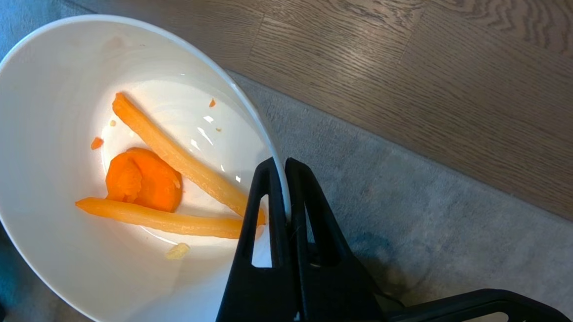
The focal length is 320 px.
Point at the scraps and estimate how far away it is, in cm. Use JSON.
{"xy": [142, 180], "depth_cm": 14.6}
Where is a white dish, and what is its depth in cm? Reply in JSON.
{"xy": [49, 223], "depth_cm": 13.8}
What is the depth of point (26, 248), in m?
0.129
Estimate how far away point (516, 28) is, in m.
0.606
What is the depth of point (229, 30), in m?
0.720
